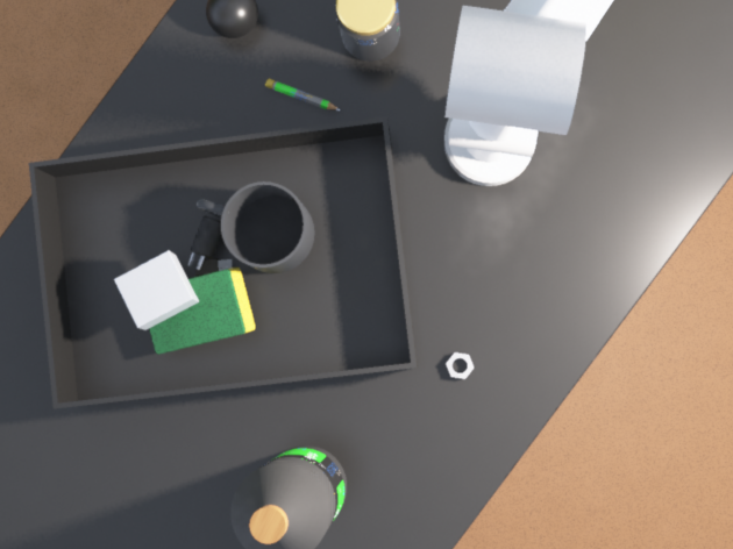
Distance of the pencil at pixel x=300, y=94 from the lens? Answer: About 1.33 meters
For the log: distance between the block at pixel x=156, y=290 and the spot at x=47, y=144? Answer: About 1.10 meters
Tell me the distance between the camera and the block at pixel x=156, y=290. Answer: About 1.24 meters
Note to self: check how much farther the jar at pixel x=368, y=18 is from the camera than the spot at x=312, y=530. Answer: About 0.17 meters
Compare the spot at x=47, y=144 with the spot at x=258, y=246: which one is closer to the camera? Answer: The spot at x=258, y=246
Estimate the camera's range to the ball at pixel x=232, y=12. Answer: About 1.29 meters
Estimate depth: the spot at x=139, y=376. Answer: About 1.32 meters
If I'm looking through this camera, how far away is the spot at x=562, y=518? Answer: About 2.14 meters
